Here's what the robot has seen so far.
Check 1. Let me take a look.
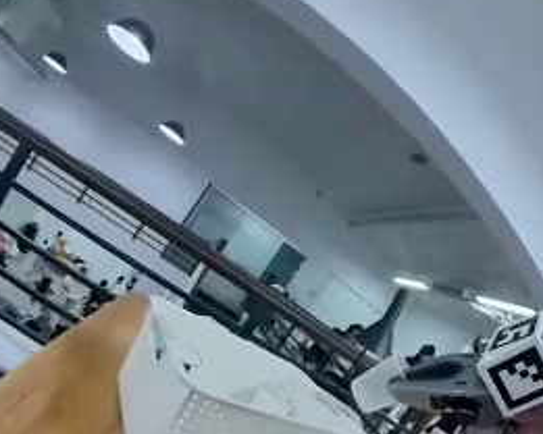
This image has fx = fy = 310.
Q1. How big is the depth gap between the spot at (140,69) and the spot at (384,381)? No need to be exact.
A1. 536 centimeters.

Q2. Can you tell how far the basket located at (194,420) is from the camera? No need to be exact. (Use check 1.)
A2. 25 centimeters.

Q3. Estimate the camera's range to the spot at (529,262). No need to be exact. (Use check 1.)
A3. 170 centimeters.

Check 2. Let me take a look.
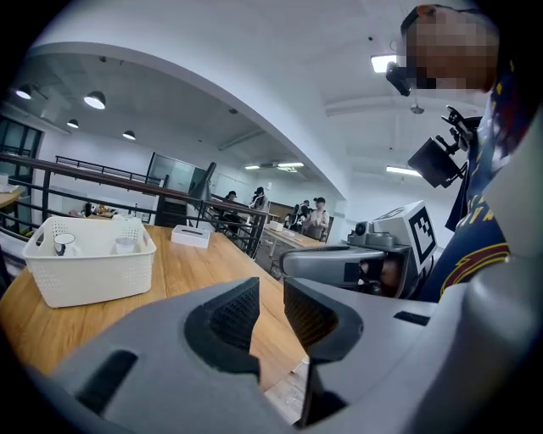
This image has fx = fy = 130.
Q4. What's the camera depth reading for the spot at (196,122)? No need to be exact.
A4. 356 centimeters.

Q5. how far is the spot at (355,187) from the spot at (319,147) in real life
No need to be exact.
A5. 250 centimeters.

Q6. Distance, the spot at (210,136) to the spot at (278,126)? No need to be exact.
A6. 437 centimeters.

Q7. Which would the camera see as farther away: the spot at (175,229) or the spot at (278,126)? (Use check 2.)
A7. The spot at (278,126).

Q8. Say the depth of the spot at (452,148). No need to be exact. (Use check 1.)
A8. 158 centimeters.

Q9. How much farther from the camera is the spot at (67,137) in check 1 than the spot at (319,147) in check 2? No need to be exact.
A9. 335 centimeters.

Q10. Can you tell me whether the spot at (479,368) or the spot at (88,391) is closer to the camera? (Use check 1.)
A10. The spot at (479,368).

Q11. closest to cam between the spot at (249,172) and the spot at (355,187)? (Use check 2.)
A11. The spot at (355,187).

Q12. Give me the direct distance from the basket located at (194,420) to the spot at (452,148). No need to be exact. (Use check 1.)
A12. 177 centimeters.

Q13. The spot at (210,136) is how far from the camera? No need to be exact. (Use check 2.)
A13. 448 centimeters.

